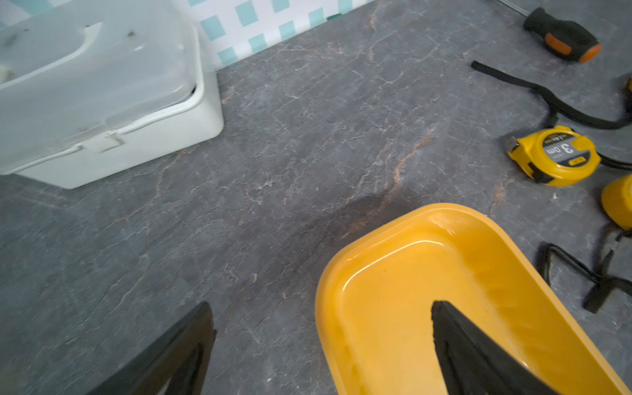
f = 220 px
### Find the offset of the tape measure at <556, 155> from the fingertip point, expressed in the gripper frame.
right by 24.3 centimeters, up by 1.7 centimeters, forward by 15.4 centimeters

